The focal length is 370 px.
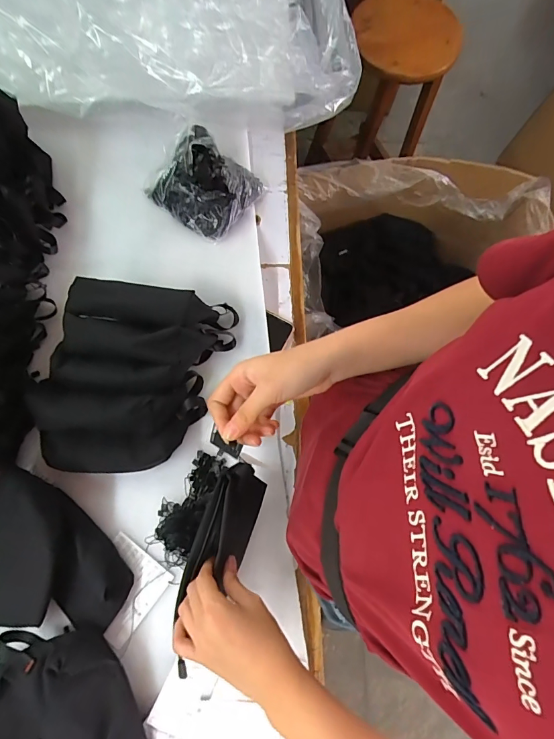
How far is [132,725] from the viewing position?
41.9 cm

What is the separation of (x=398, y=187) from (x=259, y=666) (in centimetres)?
89.9

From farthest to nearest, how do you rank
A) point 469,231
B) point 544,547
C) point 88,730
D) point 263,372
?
point 469,231
point 88,730
point 263,372
point 544,547

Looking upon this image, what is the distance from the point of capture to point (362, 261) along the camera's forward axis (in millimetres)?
1037

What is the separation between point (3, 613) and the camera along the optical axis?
44.8 centimetres

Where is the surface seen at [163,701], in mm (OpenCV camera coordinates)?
(-132, 386, 434)

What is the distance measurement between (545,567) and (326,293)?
953mm

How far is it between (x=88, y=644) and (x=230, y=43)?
0.72 metres

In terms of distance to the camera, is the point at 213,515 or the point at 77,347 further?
the point at 77,347

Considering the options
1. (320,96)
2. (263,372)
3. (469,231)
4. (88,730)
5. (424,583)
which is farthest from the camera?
(469,231)

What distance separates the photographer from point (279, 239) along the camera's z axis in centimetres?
59.5

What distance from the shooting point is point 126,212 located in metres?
0.58

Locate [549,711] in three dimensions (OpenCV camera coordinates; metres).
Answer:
(0.102, 0.127, 0.139)

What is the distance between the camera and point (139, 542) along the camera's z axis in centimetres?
48.0

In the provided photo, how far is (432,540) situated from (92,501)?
0.44m

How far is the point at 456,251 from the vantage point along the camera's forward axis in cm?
105.2

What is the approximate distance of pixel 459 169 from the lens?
84.3 cm

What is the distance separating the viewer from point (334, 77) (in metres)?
0.54

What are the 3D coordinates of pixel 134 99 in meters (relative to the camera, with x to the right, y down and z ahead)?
(-0.200, -0.378, 0.523)

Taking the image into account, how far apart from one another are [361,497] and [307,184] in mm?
706

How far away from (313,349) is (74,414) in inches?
11.92

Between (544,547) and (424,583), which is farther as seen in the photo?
(424,583)

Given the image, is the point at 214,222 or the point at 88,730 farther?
the point at 214,222
